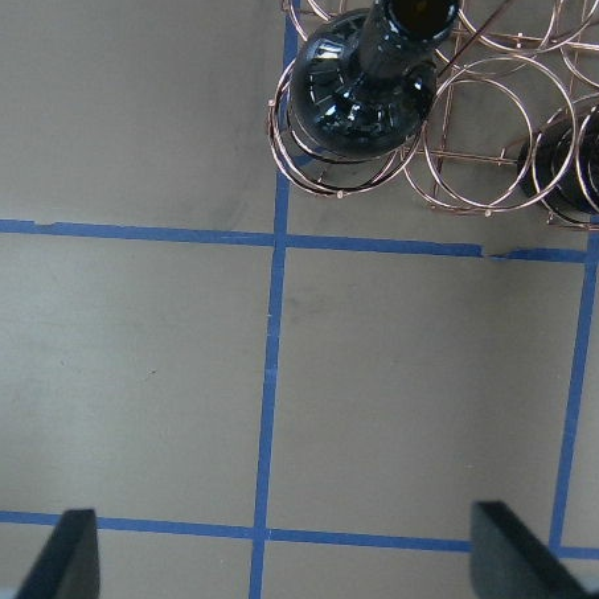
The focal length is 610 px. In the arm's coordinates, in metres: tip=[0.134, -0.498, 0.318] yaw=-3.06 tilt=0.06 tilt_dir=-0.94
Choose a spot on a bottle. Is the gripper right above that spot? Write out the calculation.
Bottle: pixel (365, 72)
Going straight down, the gripper lands at: (263, 341)
Gap right in the image: about 0.044 m
Gap up in the image: about 0.142 m
Image right, in the arm's axes = (cos(yaw), sin(yaw)) = (cos(-3.06), sin(-3.06)) = (-0.997, -0.082)
Image up, in the arm's axes = (-sin(yaw), cos(yaw)) = (0.082, -0.997)
Move = gap right * image right + gap up * image up = 0.044 * (-0.997, -0.082) + 0.142 * (0.082, -0.997) = (-0.032, -0.145) m
Target = tip + move = (0.134, -0.498) + (-0.032, -0.145) = (0.102, -0.643) m
Length of the move = sqrt((-0.032)^2 + (-0.145)^2) = 0.148 m
Lined up (within 0.02 m)? 0.148 >= 0.02, so no
